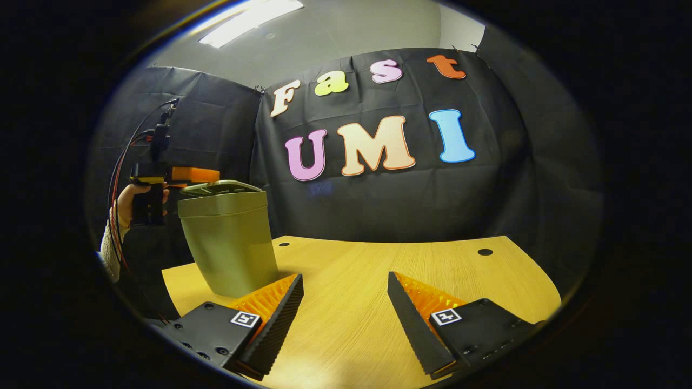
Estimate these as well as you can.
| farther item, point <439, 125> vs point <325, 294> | point <439, 125> |
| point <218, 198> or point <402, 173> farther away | point <402, 173> |
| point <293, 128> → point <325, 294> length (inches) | 42.5 |
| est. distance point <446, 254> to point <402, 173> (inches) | 17.6 |
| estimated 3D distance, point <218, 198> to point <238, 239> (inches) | 4.0 |
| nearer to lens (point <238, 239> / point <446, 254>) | point <238, 239> |
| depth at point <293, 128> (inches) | 39.5 |
